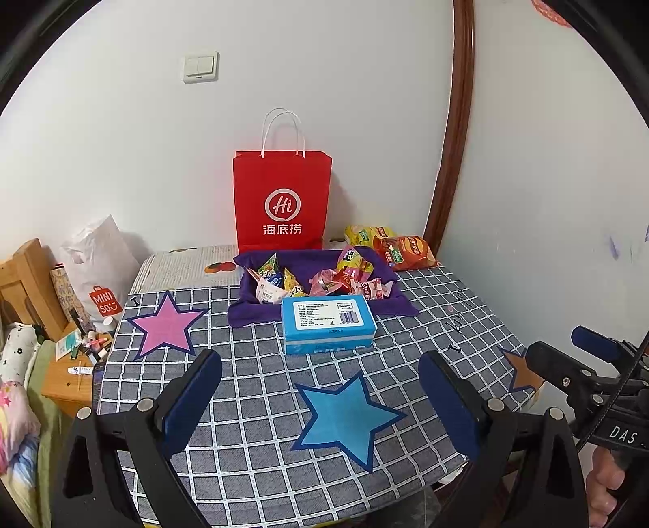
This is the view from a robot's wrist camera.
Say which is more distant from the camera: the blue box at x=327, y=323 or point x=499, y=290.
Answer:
point x=499, y=290
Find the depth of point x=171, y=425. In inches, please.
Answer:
2.4
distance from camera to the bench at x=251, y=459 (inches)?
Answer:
10.1
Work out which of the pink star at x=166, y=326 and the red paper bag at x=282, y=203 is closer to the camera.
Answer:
pink star
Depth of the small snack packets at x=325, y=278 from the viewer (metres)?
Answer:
0.507
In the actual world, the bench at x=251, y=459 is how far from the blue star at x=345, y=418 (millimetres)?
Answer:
146
